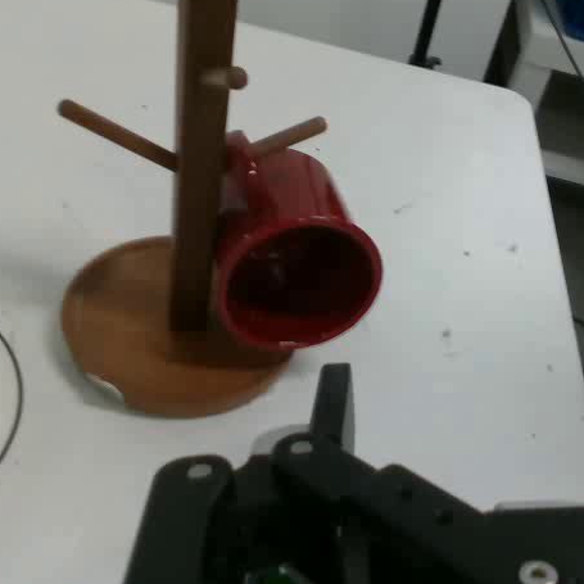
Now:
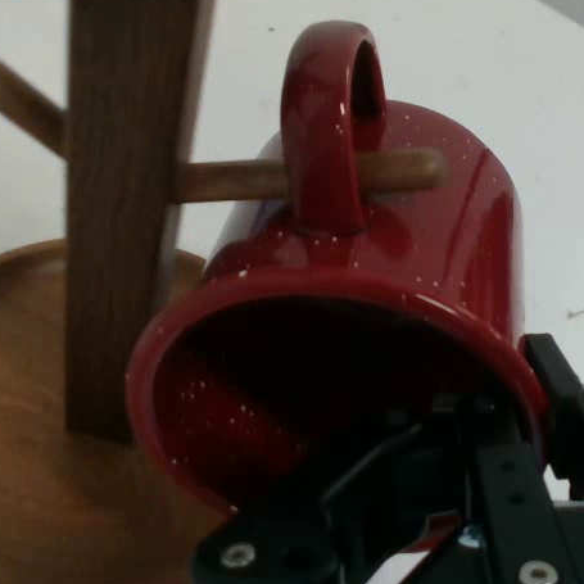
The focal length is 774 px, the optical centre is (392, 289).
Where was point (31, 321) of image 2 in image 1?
[121, 292]
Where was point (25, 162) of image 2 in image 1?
[52, 223]
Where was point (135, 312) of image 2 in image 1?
[212, 236]
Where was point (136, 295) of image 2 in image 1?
[213, 226]
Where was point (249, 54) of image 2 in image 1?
[140, 123]
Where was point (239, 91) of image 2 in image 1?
hidden
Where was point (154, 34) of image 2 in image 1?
[221, 101]
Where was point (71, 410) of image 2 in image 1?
[175, 315]
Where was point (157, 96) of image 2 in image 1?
[222, 126]
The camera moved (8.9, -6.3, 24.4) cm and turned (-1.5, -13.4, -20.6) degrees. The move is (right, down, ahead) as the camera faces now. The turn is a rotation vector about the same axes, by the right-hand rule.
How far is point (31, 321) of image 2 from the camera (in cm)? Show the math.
Match in image 1: (121, 292)
Lens distortion: small
Corrected for the turn = (121, 292) rotated by (1.5, 13.4, 20.6) degrees = (327, 213)
Disparity in x = 327 − 31 = 296 px
Pixels from centre = 327 − 392 = -65 px
Depth = (focal length × move right − pixels from centre × move ahead) / disparity = (774 × 8.9 − (-65) × 24.4) / 296 = (6888.6 − (-1586)) / 296 = 8474.6 / 296 = 28.6 cm
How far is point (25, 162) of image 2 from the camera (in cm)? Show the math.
Match in image 1: (52, 223)
Lens distortion: small
Corrected for the turn = (52, 223) rotated by (1.5, 13.4, 20.6) degrees = (291, 130)
Disparity in x = 291 − 25 = 266 px
Pixels from centre = 291 − 392 = -101 px
Depth = (focal length × move right − pixels from centre × move ahead) / disparity = (774 × 8.9 − (-101) × 24.4) / 266 = (6888.6 − (-2464.4)) / 266 = 9353 / 266 = 35.2 cm
